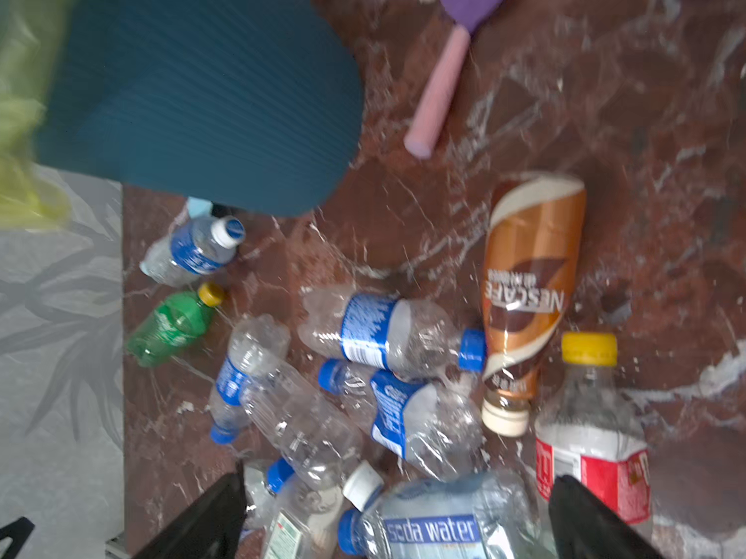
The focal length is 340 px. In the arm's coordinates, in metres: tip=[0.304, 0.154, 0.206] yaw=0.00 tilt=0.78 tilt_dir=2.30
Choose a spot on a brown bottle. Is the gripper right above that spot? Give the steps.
Brown bottle: pixel (539, 204)
Going straight down, the gripper lands at: (518, 396)
Error right in the picture ≈ 0.022 m
Error up in the picture ≈ 0.112 m
Picture right, in the arm's axes = (cos(yaw), sin(yaw)) = (cos(0.00), sin(0.00)) = (1.000, 0.000)
Picture up, in the arm's axes = (-sin(yaw), cos(yaw)) = (0.000, 1.000)
Move = error right × picture right + error up × picture up = 0.022 × (1.000, 0.000) + 0.112 × (0.000, 1.000) = (0.022, 0.112) m
Goal = tip + move = (0.304, 0.154) + (0.022, 0.112) = (0.326, 0.266) m
Distance to move = √(0.022² + 0.112²) = 0.114 m
Lined up (within 0.02 m)? 0.114 ≥ 0.02, so no
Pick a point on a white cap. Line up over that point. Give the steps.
White cap: pixel (363, 482)
Going straight down, the gripper lands at: (518, 396)
Error right in the picture ≈ -0.127 m
Error up in the picture ≈ -0.078 m
Picture right, in the arm's axes = (cos(yaw), sin(yaw)) = (cos(0.00), sin(0.00)) = (1.000, 0.000)
Picture up, in the arm's axes = (-sin(yaw), cos(yaw)) = (0.000, 1.000)
Move = error right × picture right + error up × picture up = -0.127 × (1.000, 0.000) + (-0.078) × (0.000, 1.000) = (-0.127, -0.078) m
Goal = tip + move = (0.304, 0.154) + (-0.127, -0.078) = (0.177, 0.076) m
Distance to move = √((-0.127)² + (-0.078)²) = 0.149 m
Lined up already (within 0.02 m)? 0.149 ≥ 0.02, so no
